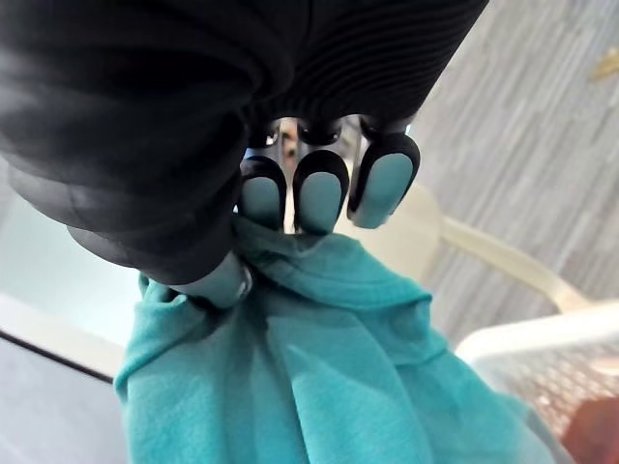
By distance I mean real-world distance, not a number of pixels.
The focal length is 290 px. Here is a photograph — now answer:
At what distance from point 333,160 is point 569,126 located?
50.41 inches

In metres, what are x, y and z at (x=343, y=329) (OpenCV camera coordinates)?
(0.014, 0.027, 0.095)

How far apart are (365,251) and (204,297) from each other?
0.058m

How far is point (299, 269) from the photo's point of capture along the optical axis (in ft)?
0.332

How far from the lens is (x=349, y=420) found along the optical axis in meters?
0.078

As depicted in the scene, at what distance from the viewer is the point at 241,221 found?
3.86 inches

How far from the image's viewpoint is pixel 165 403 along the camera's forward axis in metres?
0.076

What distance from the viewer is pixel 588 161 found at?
836 mm

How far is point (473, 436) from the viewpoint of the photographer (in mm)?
88

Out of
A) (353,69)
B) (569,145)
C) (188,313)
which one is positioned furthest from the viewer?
(569,145)

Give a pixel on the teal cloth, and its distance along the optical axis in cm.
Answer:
(319,367), 8.5 cm

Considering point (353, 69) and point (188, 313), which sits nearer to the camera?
point (353, 69)

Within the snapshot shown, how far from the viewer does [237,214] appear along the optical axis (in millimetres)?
100

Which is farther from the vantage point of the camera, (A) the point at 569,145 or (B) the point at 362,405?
(A) the point at 569,145

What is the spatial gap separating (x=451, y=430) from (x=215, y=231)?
0.090 m

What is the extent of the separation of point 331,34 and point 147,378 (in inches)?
3.63

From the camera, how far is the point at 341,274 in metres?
0.102

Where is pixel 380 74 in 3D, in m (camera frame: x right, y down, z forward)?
(0.018, -0.038, 0.066)
